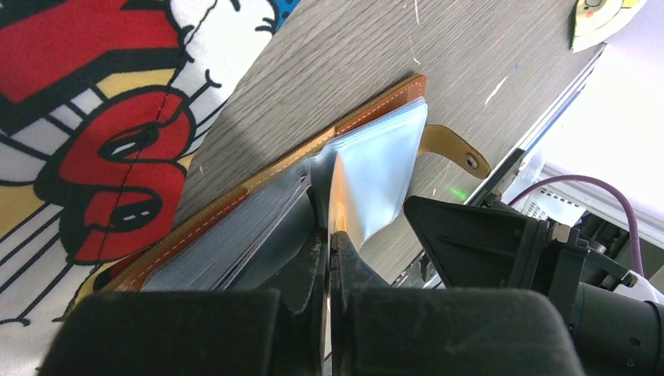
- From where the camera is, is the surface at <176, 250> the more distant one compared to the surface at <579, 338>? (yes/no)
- No.
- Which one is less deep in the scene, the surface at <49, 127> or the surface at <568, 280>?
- The surface at <49, 127>.
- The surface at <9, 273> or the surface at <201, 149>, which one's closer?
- The surface at <9, 273>.
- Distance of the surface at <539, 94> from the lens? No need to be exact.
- 0.36 metres.
